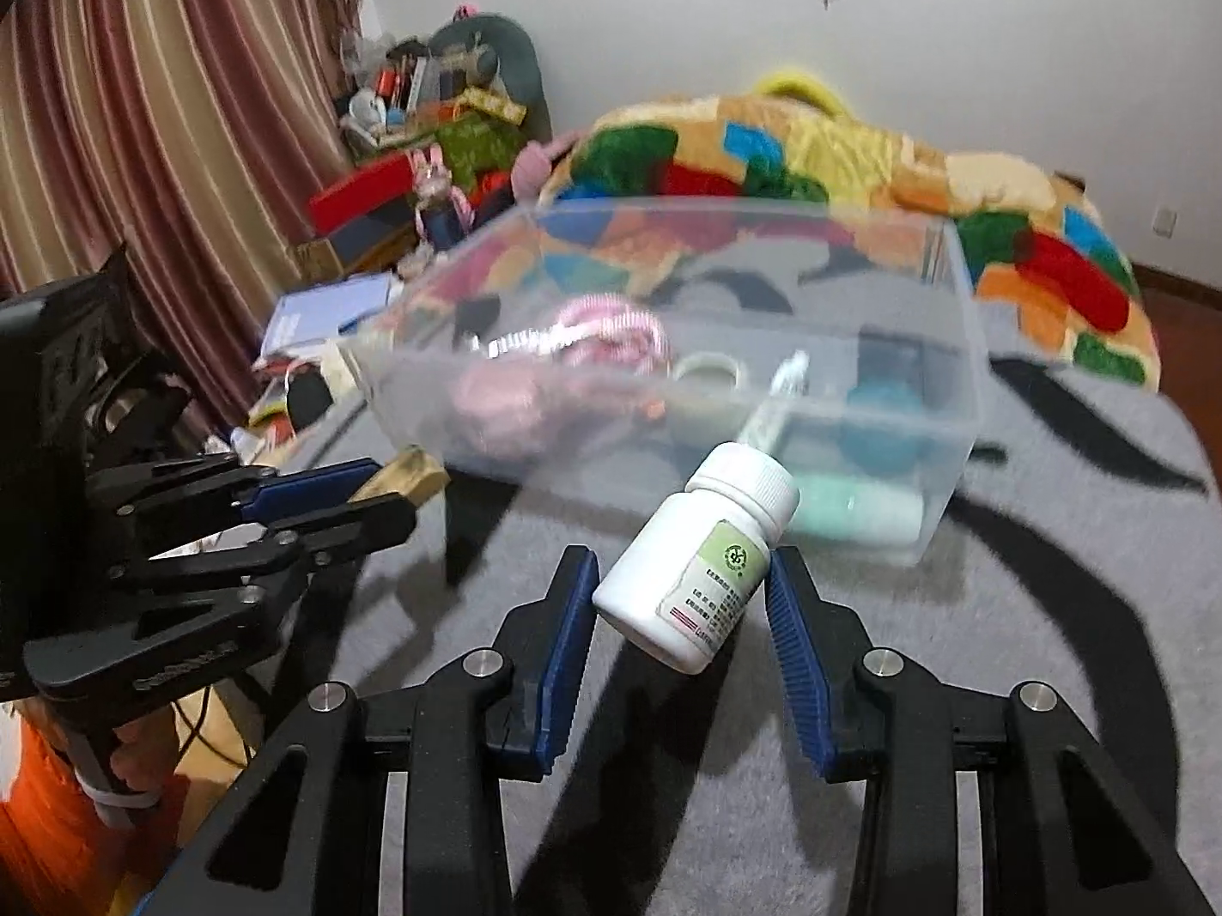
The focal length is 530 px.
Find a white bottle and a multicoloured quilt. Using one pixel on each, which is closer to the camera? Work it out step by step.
White bottle: at (684, 581), depth ≈ 10.2 cm
Multicoloured quilt: at (1037, 248), depth ≈ 49.4 cm
Compare the depths: 10.2 < 49.4
Answer: white bottle
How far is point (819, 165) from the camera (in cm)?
71.2
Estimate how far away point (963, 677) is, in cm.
14.1
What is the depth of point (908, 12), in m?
1.038
